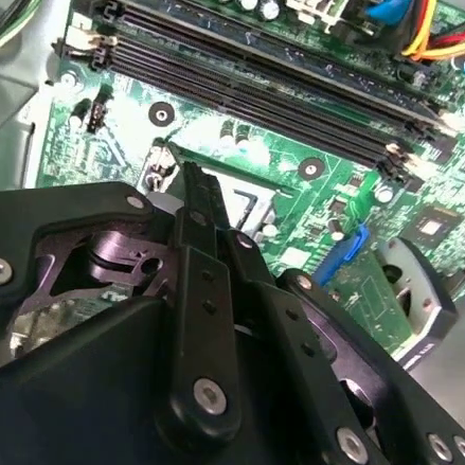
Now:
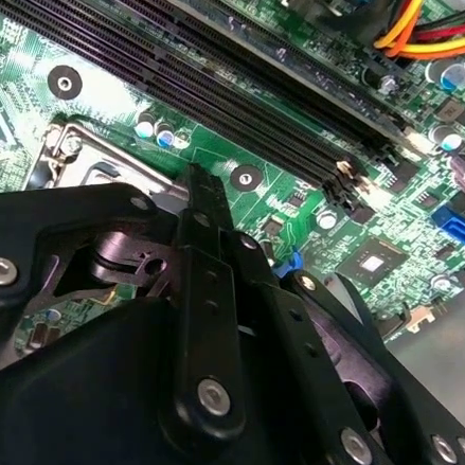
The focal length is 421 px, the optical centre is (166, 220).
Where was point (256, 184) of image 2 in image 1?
[320, 173]
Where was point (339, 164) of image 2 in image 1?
[388, 147]
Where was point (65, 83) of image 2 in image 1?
[161, 114]
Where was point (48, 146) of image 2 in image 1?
[151, 164]
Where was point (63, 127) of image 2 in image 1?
[162, 148]
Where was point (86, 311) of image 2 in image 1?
hidden
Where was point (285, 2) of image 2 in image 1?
[327, 31]
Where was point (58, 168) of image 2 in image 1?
[159, 181]
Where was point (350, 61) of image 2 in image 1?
[385, 64]
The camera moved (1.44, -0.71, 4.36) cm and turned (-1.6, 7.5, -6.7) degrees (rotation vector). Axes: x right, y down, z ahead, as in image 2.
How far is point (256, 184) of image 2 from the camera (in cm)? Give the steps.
In image 1: (320, 173)
Lens distortion: small
Corrected for the turn = (320, 173) rotated by (1.6, -7.5, 6.7) degrees = (265, 178)
Shift in x = 265 - 256 = 9 px, too small to triangulate
Depth ~ 16.5 cm
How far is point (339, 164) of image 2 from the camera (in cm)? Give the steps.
In image 1: (388, 147)
Lens distortion: small
Corrected for the turn = (388, 147) rotated by (1.6, -7.5, 6.7) degrees = (330, 161)
Shift in x = 330 - 339 = -9 px, too small to triangulate
Depth ~ 15.2 cm
